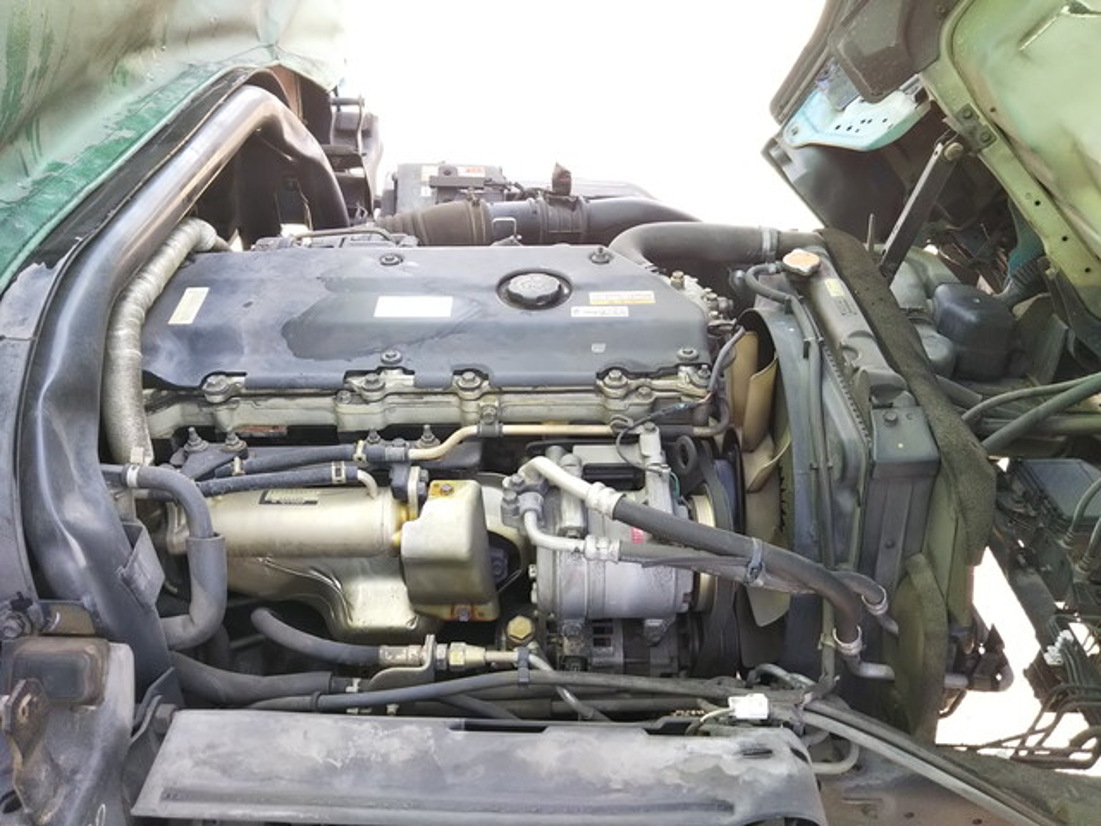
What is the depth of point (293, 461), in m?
1.040
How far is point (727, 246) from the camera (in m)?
1.322
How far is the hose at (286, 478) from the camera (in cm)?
103.0
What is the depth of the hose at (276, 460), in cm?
105.0
